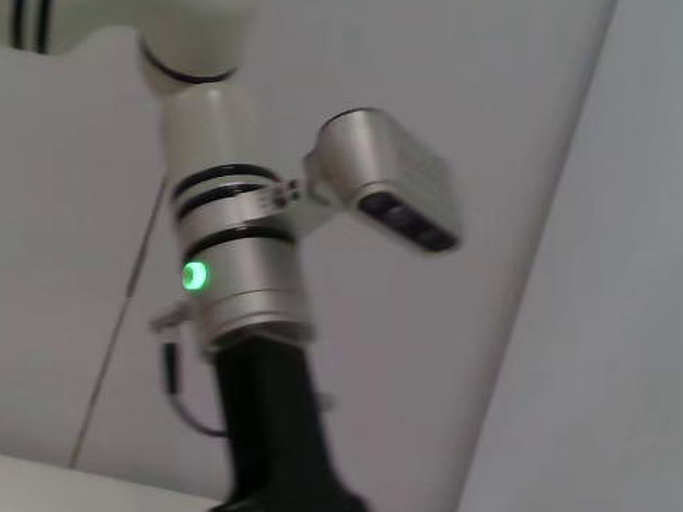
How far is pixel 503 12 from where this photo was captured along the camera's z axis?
835mm

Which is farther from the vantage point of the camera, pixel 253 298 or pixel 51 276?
pixel 51 276

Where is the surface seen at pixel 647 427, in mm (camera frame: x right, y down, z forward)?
(253, 142, 734)

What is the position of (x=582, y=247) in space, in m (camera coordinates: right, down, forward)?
(0.235, -0.009, 0.856)

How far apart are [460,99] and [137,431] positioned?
43.5cm

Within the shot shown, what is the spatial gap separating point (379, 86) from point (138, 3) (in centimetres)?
39.0

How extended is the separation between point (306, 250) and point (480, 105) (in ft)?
0.721

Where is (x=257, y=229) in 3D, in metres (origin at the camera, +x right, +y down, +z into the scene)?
(-0.046, -0.014, 0.483)

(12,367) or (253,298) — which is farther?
(12,367)

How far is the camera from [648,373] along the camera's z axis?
74.6cm

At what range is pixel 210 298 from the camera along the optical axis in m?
0.470

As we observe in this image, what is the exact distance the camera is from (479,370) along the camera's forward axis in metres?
0.899

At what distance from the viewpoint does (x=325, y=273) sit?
2.742 ft

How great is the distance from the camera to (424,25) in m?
0.816

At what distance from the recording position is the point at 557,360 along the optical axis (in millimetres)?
852

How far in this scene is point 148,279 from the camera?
0.796m

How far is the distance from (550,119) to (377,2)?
0.693ft

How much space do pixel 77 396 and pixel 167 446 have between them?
0.095 meters

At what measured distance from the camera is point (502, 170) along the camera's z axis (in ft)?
2.839

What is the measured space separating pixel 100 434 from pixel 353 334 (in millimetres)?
250
